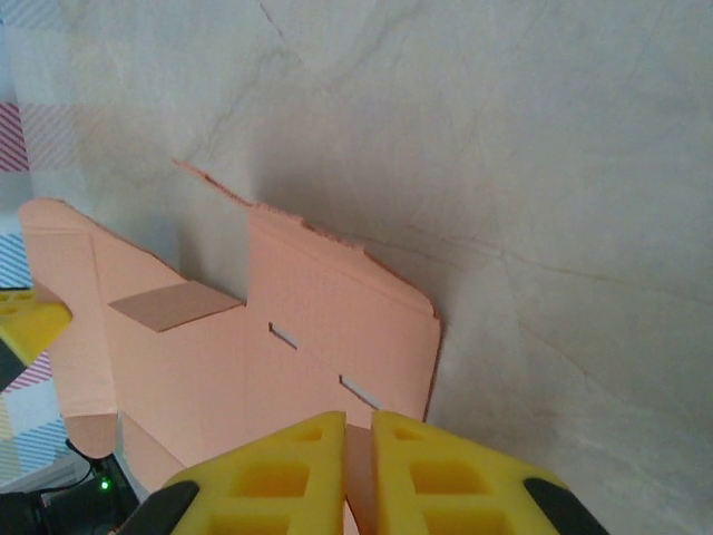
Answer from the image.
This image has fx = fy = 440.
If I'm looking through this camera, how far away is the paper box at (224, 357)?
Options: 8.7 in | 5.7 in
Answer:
8.7 in
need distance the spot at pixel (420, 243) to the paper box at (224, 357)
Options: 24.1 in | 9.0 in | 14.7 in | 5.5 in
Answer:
5.5 in
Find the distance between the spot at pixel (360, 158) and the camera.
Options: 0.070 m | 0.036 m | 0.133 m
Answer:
0.133 m
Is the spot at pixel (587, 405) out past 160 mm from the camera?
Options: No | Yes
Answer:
No
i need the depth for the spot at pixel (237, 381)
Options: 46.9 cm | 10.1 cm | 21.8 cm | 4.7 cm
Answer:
21.8 cm
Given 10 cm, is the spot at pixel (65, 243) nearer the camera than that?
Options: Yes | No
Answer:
No
